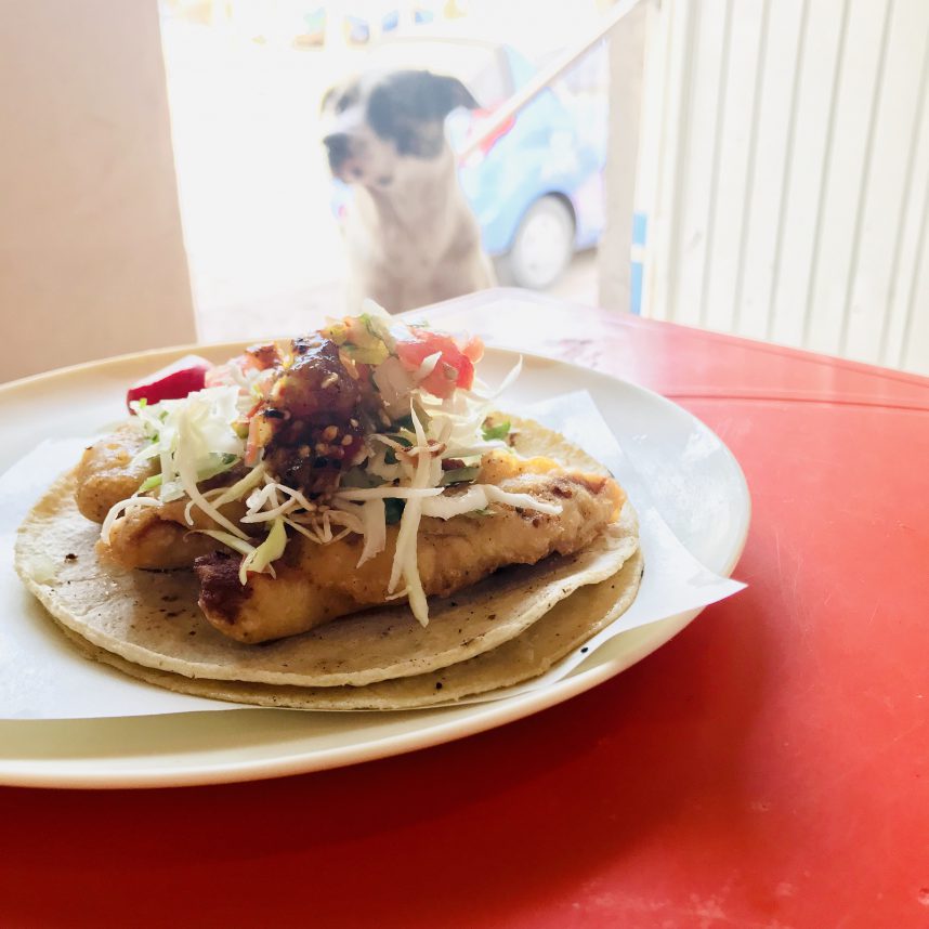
wondering how long the second corn tortilla at (324, 650) is
A. 13.7 centimeters B. 7.9 centimeters C. 4.6 centimeters
Answer:
A.
How long is the fried fish fillet at (439, 553) physically?
A. 40.9 centimeters B. 20.6 centimeters C. 5.2 centimeters D. 10.3 centimeters
Answer:
D.
Give the depth of the fish taco at (332, 527) relative to the camera.
A. 59.2 centimeters B. 20.1 centimeters C. 34.5 centimeters D. 11.7 centimeters
Answer:
C.
What is the maximum extent of the fish taco at (332, 527)?
A. 8.8 centimeters B. 25.2 centimeters C. 5.2 centimeters D. 14.9 centimeters
Answer:
D.
